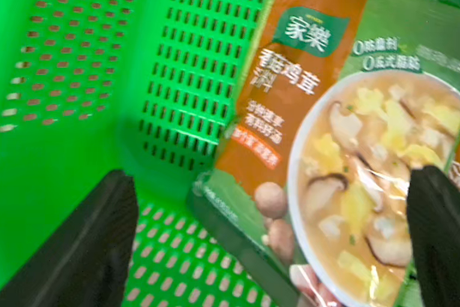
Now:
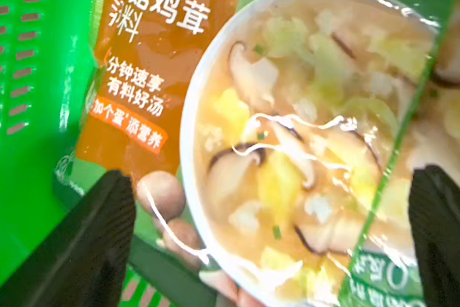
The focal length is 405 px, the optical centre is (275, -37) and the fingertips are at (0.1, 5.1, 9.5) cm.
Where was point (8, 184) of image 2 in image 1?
[89, 146]
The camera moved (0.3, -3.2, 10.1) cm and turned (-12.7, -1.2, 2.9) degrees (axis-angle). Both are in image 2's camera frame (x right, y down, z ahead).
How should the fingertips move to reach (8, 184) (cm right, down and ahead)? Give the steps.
In image 1: (89, 146)
Lens distortion: small
Without the rotation = (89, 146) rotated by (12.7, 1.2, -2.9) degrees = (119, 53)
Shift in y = 53 - 184 = -131 px
Pixels from centre = 53 - (-37) = 90 px
Depth = (focal length * move down - pixels from centre * move ahead) / shift = (405 * (-3.2) - 90 * 10.1) / (-131) = (-1296 - 909) / (-131) = -2205 / (-131) = 16.8 cm
Right of the camera ≈ -11.1 cm
Down from the camera ≈ 8.5 cm
Offset = (right, down, depth) - fingertips = (-11.1, 8.5, 16.8) - (0.1, 5.1, 9.5) = (-11.2, 3.4, 7.3) cm
Between the fingers? no
